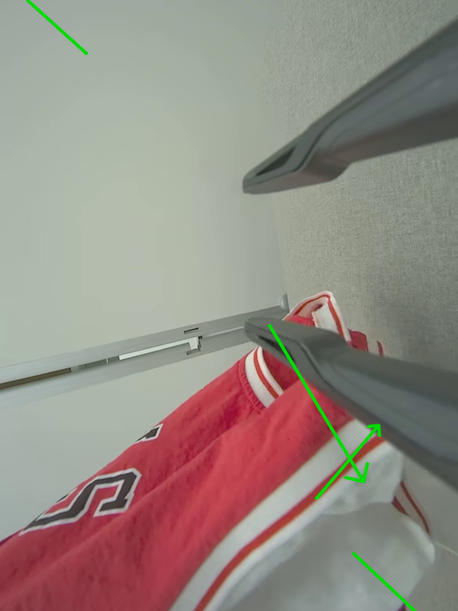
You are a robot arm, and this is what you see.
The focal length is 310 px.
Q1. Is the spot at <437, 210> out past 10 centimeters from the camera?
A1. yes

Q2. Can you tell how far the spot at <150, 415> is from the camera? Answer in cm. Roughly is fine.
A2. 78 centimeters

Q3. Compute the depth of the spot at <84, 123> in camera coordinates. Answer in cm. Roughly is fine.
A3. 65 centimeters

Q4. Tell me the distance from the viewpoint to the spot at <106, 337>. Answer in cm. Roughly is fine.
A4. 72 centimeters

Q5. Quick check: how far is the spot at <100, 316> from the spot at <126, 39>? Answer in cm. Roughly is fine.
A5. 65 centimeters

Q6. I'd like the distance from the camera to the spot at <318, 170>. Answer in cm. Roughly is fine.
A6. 8 centimeters

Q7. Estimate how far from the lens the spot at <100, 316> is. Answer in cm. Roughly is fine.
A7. 71 centimeters

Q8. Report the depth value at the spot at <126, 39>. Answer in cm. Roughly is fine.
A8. 66 centimeters

